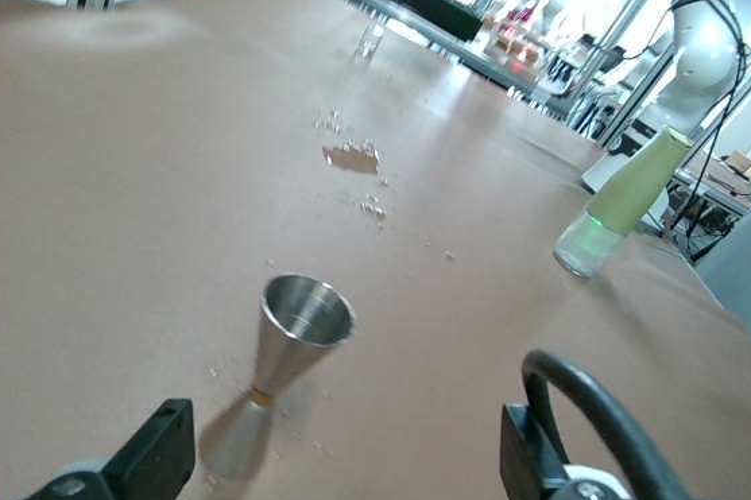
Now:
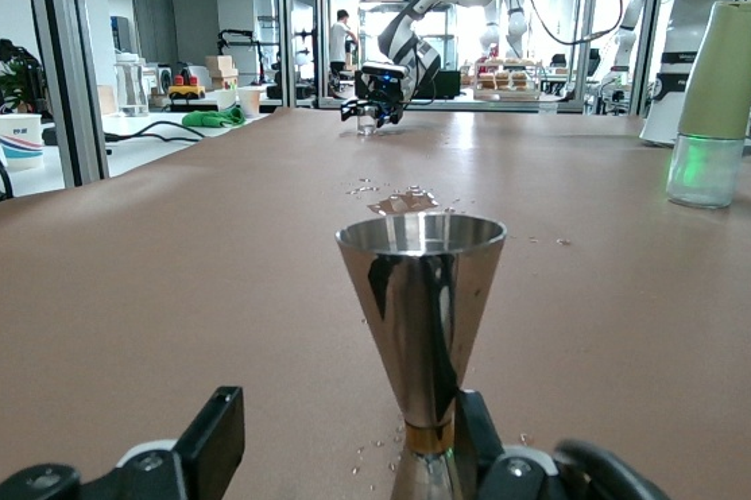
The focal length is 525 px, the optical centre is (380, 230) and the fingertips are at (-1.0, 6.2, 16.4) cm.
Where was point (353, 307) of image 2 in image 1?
[266, 247]
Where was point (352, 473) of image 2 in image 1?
[209, 371]
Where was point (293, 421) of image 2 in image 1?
[188, 321]
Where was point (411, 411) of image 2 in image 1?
[257, 382]
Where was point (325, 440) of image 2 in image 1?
[204, 342]
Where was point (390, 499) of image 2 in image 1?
[226, 404]
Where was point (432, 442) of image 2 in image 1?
[262, 400]
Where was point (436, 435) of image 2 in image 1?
[266, 398]
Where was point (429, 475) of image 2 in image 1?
[254, 411]
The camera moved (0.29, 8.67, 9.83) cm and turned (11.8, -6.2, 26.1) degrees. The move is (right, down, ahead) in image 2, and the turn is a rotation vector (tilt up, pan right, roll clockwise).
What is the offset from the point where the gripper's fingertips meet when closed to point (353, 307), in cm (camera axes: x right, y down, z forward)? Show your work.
Same point in image 1: (266, 247)
Lens distortion: small
Corrected for the turn = (266, 247) rotated by (-11.8, 6.2, -26.1) degrees = (364, 390)
Parallax in y = 390 - 307 = 83 px
Pixels from centre = 390 - 230 = 160 px
Depth = (focal length * move down - pixels from centre * move ahead) / parallax = (525 * 8.67 - 160 * 9.83) / 83 = (4551.75 - 1572.8) / 83 = 2978.95 / 83 = 35.9 cm
Right of the camera = (x - centre x) * depth / focal length = (353 - 380) * 35.9 / 525 = -1.8 cm
Down from the camera = (y - centre y) * depth / focal length = (307 - 230) * 35.9 / 525 = 5.3 cm
Offset = (right, down, depth) - fingertips = (-1.8, 5.3, 35.9) - (-1.0, 6.2, 16.4) = (-0.8, -0.9, 19.5) cm
Would closing now pinch that exact spot? no
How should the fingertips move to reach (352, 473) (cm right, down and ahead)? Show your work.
Same point in image 1: (209, 371)
Lens distortion: small
Corrected for the turn = (209, 371) rotated by (-11.8, 6.2, -26.1) degrees = (365, 542)
Parallax in y = 542 - 473 = 69 px
Pixels from centre = 542 - 230 = 312 px
Depth = (focal length * move down - pixels from centre * move ahead) / parallax = (525 * 8.67 - 312 * 9.83) / 69 = (4551.75 - 3066.96) / 69 = 1484.79 / 69 = 21.5 cm
Right of the camera = (x - centre x) * depth / focal length = (352 - 380) * 21.5 / 525 = -1.1 cm
Down from the camera = (y - centre y) * depth / focal length = (473 - 230) * 21.5 / 525 = 10.0 cm
Offset = (right, down, depth) - fingertips = (-1.1, 10.0, 21.5) - (-1.0, 6.2, 16.4) = (-0.1, 3.8, 5.1) cm
Would closing now pinch that exact spot? no
